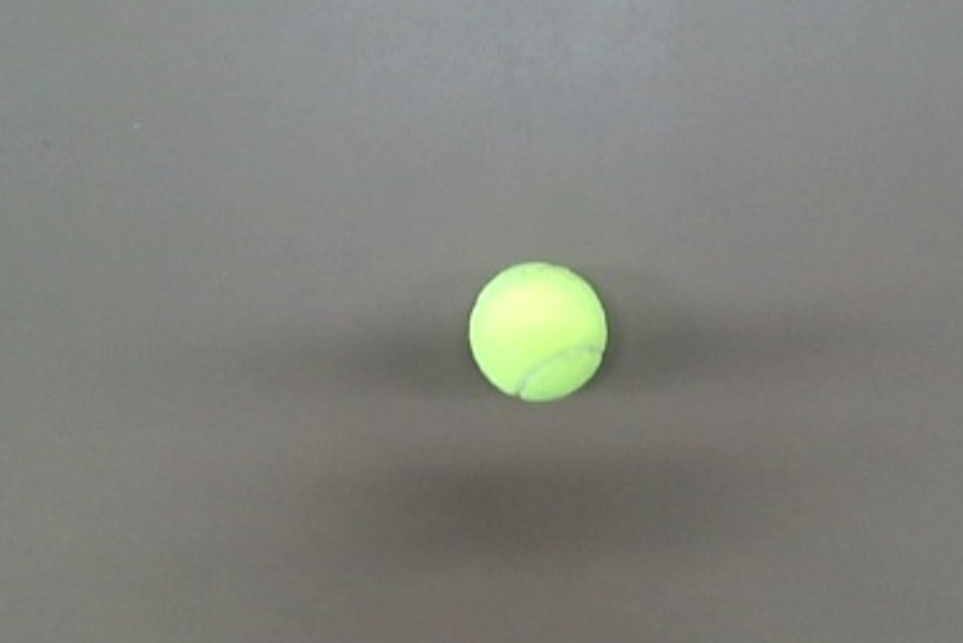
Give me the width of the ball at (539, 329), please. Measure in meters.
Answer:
0.066 m
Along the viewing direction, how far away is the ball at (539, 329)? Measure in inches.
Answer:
18.0 in or so.
